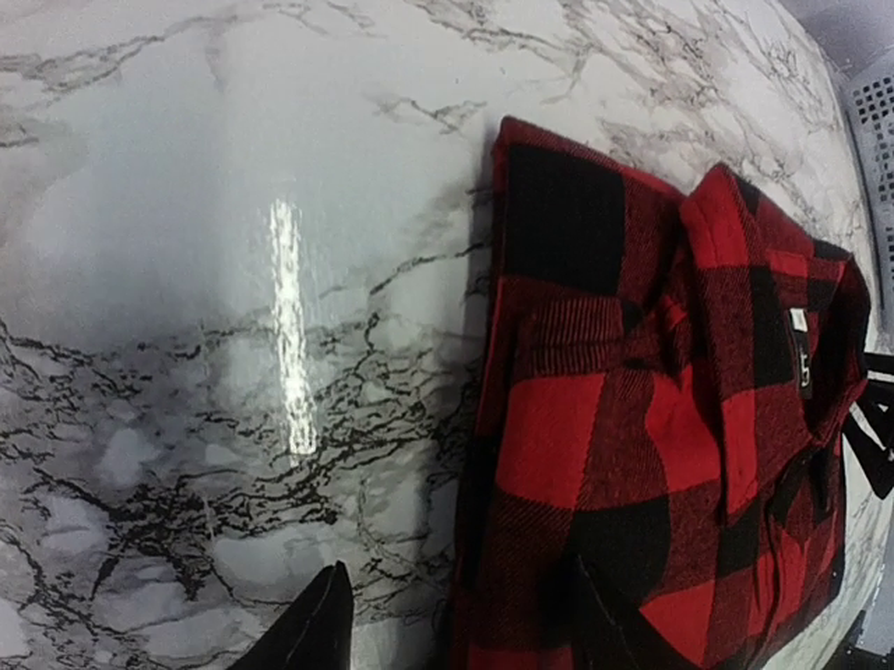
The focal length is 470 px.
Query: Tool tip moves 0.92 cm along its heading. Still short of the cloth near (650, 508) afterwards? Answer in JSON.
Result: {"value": true}
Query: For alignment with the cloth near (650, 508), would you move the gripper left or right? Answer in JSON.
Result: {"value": "right"}
